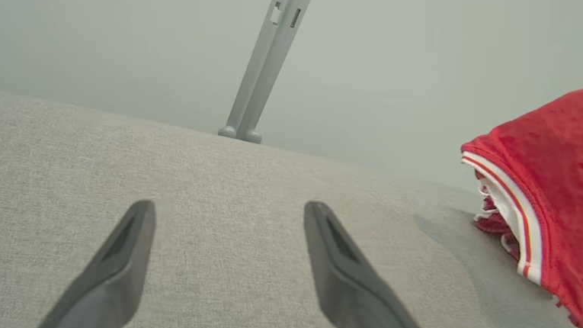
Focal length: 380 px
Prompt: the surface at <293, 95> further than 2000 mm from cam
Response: no

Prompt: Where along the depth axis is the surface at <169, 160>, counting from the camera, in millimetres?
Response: approximately 355 mm

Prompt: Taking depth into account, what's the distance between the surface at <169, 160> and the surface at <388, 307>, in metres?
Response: approximately 0.314 m

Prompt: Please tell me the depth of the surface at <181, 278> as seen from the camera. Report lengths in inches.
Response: approximately 9.3 in

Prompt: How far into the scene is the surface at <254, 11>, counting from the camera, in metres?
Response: approximately 0.697 m

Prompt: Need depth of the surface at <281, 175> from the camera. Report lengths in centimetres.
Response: approximately 42.7 cm

